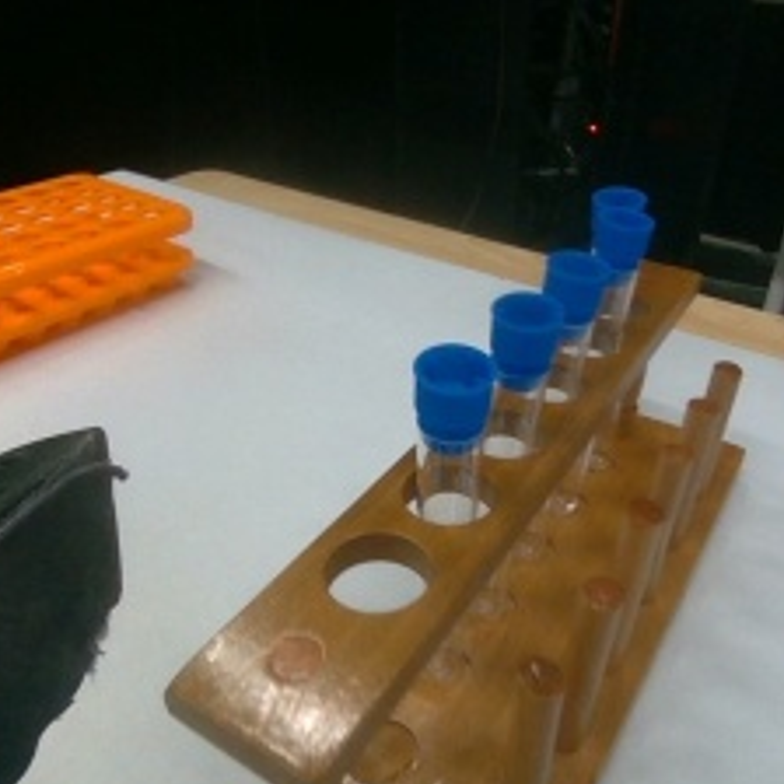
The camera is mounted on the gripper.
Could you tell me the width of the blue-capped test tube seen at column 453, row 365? About 0.012 m
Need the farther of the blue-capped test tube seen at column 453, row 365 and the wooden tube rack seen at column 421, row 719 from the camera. The wooden tube rack
